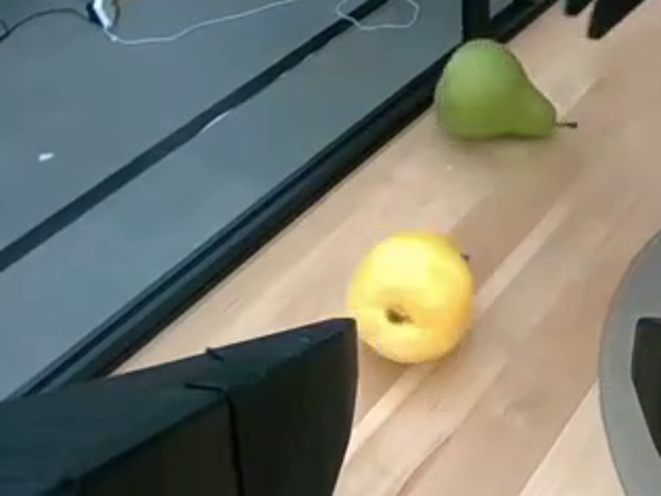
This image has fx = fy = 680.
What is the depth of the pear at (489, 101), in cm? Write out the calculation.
Real size ≈ 8.3 cm
Edge pixels: (449, 133), (525, 74)
Size in pixels = √((525 - 449)² + (133 - 74)²) = 96 px
Distance = focal length · real size / size in pixels = 680 · 8.3 / 96 = 58.8 cm
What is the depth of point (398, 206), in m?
0.556
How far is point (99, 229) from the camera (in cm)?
180.7
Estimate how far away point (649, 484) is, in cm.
37.2
